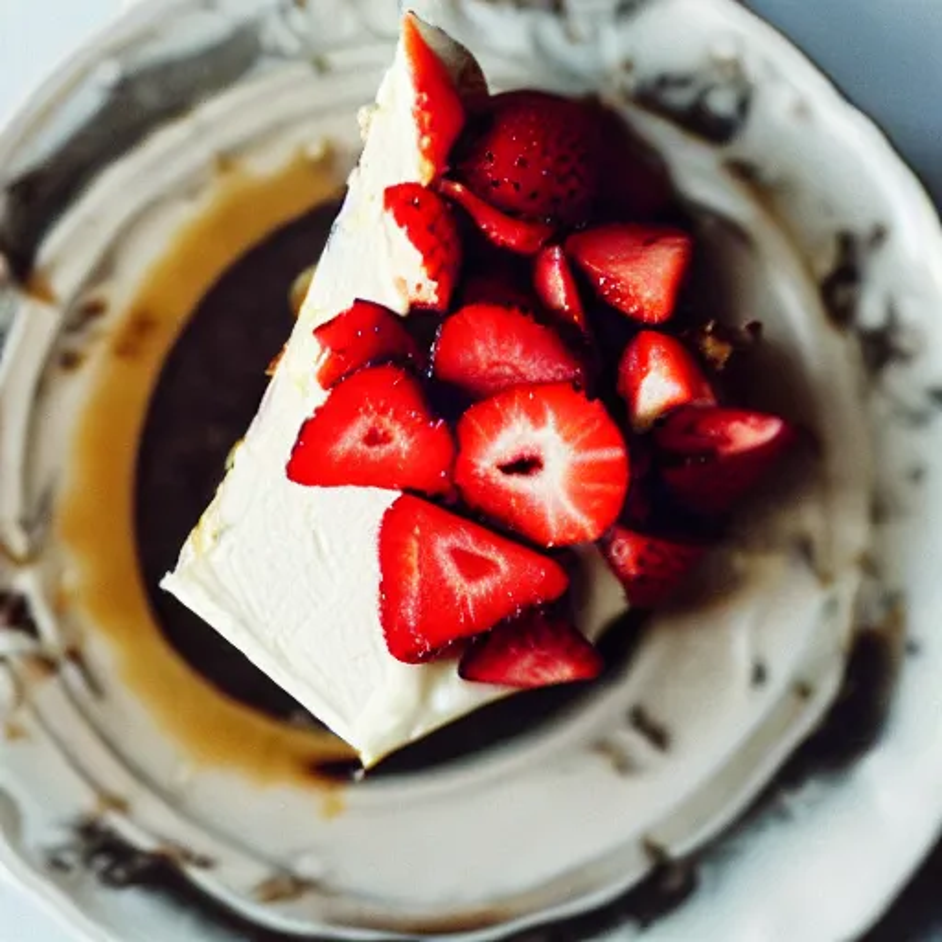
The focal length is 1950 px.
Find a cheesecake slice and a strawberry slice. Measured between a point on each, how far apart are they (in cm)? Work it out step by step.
Cheesecake slice: at (473, 422), depth ≈ 31.8 cm
Strawberry slice: at (451, 578), depth ≈ 32.3 cm
Difference across the image ≈ 2.6 cm
Depth difference = 32.3 − 31.8 = 0.5 cm
Distance = √(difference across the image² + depth difference²) = √(2.6² + 0.5²) = 2.6 cm
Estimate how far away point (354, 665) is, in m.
0.337
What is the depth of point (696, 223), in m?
0.352
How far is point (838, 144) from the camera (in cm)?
33.5
